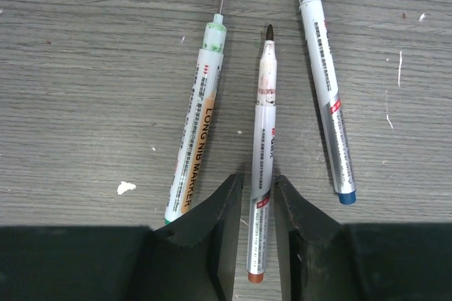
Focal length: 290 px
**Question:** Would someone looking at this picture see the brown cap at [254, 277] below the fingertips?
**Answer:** Yes

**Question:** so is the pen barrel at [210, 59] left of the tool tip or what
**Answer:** Yes

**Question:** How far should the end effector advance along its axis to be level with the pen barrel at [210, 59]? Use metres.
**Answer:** 0.027 m

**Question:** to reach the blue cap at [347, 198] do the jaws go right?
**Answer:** Yes

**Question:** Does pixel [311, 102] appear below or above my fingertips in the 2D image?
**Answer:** Above

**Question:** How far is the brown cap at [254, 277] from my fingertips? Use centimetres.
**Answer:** 5.5 cm

